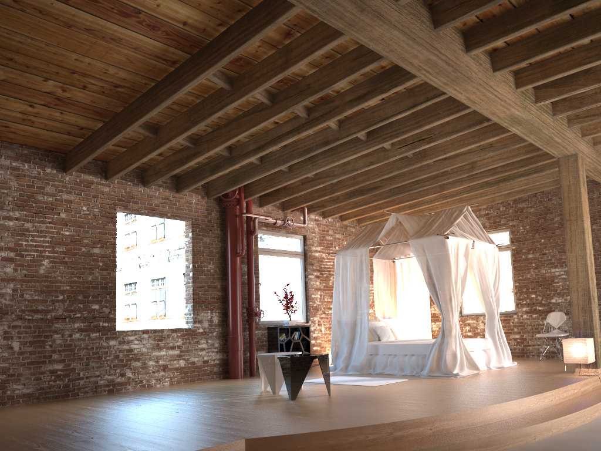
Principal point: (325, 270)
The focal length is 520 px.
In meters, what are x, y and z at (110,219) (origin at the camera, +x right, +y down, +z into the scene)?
(-3.19, -0.74, 7.63)

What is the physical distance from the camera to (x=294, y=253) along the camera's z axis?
10.5 m

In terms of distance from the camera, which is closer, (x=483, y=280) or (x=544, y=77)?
(x=544, y=77)

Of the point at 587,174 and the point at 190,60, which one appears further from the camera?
the point at 587,174

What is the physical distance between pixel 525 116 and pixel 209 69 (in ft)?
11.8

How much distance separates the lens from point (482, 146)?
803 centimetres

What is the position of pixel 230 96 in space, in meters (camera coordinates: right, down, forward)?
(-1.05, -1.89, 5.64)

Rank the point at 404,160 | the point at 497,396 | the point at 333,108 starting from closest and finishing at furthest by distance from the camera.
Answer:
the point at 497,396 → the point at 333,108 → the point at 404,160

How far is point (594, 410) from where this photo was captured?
18.4 feet

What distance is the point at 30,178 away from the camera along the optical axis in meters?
6.90

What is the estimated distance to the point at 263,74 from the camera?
5.28 m

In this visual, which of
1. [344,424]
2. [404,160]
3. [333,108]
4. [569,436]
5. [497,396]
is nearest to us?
[344,424]

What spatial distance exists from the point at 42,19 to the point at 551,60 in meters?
5.02

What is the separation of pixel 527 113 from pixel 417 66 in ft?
6.86

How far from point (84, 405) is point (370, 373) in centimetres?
438

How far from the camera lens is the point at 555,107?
6725 mm

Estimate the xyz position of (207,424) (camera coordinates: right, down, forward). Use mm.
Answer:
(-1047, 1363, 4586)

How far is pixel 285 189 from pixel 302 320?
2.72 meters

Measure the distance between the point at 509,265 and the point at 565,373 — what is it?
379 centimetres

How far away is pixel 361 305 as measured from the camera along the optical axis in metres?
8.80

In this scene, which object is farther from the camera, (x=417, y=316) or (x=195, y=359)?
(x=417, y=316)

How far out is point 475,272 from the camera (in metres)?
9.31

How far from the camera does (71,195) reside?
7.27m
